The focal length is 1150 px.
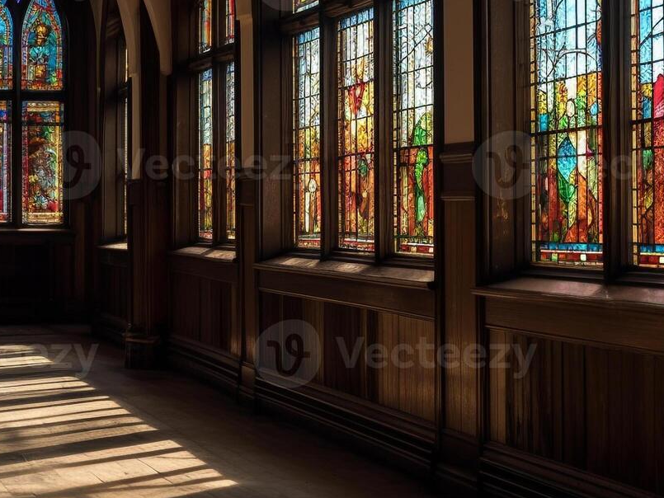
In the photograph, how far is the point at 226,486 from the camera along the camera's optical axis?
5705 mm

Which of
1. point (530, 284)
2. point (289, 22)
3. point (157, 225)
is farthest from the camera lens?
point (157, 225)

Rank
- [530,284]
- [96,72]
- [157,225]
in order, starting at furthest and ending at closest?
[96,72]
[157,225]
[530,284]

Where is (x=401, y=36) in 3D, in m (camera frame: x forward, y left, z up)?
(6.25, -0.38, 1.17)

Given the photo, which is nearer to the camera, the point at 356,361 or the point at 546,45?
the point at 546,45

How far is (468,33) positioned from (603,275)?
136cm

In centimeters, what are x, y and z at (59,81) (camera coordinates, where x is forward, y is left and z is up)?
(1457, 337, 210)

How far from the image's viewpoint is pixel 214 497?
18.0 feet

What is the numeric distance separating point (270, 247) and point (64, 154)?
24.1ft

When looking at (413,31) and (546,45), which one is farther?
(413,31)

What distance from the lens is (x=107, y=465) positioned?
6318mm

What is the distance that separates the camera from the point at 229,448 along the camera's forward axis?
667 cm

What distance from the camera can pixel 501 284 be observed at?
5043mm

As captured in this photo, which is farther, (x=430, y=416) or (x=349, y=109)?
(x=349, y=109)

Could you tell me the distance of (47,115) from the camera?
14.6 meters

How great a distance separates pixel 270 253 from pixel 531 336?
337 cm

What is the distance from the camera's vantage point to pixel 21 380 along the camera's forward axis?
31.8 feet

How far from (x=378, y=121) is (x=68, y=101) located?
894 cm

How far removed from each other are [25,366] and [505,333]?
656 cm

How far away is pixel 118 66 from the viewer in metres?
13.3

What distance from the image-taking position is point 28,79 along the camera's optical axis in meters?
14.5

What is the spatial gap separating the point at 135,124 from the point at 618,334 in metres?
7.56

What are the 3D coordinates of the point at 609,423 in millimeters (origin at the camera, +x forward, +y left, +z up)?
(4346, -1063, -669)
